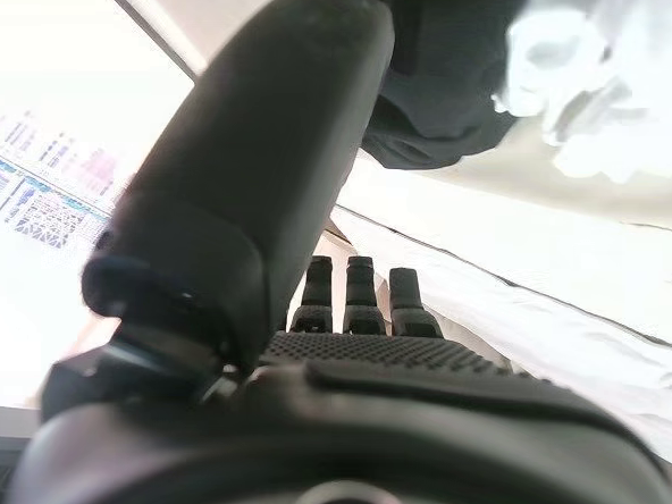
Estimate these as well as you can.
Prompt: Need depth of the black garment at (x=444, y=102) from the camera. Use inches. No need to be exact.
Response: Approximately 12 inches.

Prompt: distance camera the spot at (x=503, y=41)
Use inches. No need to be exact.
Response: Estimated at 10 inches.

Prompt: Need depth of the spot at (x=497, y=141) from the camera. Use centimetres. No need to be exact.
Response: Depth: 42 centimetres.

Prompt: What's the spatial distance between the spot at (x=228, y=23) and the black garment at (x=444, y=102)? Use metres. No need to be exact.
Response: Estimated: 0.53 metres.

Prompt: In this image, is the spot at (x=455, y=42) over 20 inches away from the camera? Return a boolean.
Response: false

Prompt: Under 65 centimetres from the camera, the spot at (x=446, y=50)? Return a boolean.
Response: true

